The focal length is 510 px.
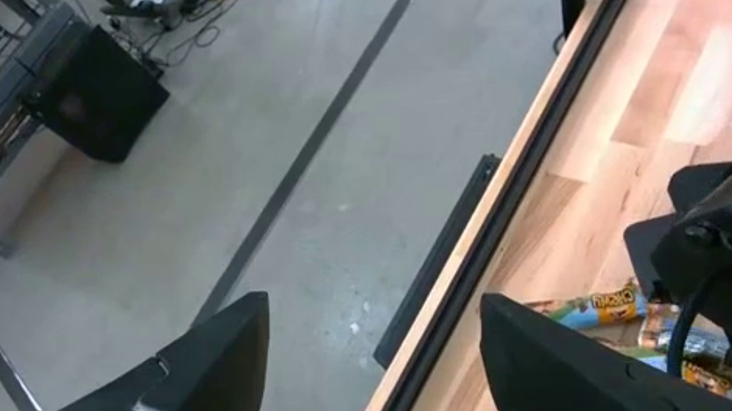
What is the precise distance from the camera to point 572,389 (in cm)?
7.3

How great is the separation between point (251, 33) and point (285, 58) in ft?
1.185

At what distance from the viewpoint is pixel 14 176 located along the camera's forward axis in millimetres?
2825

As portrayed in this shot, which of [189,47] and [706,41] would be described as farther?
[189,47]

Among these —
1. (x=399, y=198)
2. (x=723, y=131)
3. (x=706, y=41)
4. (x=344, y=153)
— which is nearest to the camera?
(x=723, y=131)

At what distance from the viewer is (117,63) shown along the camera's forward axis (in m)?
2.301

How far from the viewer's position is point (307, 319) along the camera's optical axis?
1.570 meters

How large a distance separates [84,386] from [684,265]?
2090 mm

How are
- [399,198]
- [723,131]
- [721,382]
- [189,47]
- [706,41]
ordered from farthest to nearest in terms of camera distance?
[189,47] → [399,198] → [706,41] → [723,131] → [721,382]

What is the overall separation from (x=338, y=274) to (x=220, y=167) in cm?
83.9

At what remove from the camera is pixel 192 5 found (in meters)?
2.913

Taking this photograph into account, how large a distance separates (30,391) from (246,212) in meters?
1.171

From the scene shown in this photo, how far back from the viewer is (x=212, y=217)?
1.989 metres

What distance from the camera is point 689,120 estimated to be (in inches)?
20.63

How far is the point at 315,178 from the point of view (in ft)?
6.117

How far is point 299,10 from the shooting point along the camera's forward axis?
244.6 centimetres

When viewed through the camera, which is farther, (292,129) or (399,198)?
(292,129)

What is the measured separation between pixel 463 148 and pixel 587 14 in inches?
40.58

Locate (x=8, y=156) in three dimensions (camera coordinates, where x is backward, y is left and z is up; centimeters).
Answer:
(-242.4, 181.7, 25.2)

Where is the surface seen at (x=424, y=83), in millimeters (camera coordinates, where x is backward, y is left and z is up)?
(-1868, -206, 442)

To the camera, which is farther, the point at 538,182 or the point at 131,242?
the point at 131,242

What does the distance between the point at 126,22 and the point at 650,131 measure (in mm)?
3243

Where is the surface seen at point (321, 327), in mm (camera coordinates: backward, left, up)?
(-1532, 139, -376)
